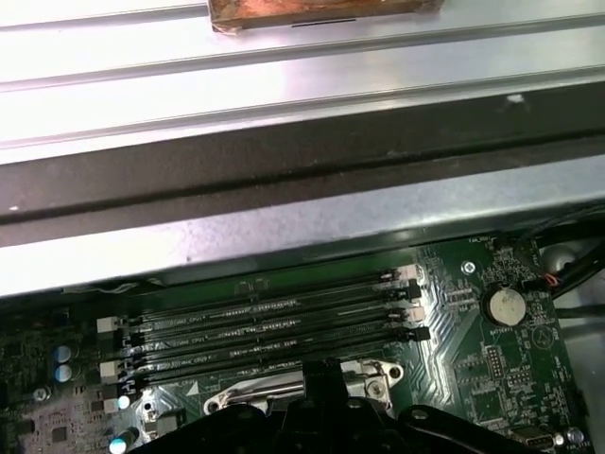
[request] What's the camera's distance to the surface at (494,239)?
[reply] 21.0 centimeters
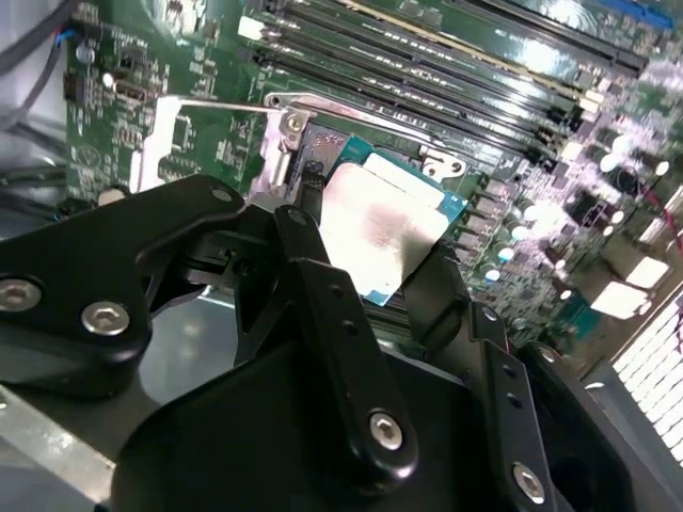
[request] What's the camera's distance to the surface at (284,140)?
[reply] 20.3 centimeters
